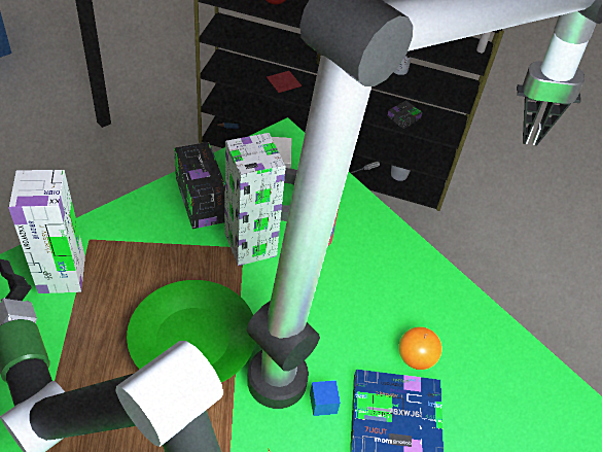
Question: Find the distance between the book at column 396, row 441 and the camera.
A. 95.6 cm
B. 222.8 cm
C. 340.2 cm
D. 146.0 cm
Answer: A. 95.6 cm

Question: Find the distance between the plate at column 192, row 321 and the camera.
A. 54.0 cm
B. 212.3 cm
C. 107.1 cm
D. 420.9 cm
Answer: C. 107.1 cm

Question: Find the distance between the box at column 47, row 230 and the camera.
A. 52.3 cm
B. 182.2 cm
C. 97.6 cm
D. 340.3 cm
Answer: C. 97.6 cm

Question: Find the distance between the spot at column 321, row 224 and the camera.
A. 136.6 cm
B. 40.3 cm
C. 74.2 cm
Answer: C. 74.2 cm

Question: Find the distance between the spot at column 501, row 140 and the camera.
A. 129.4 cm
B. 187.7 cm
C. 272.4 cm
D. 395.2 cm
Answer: C. 272.4 cm

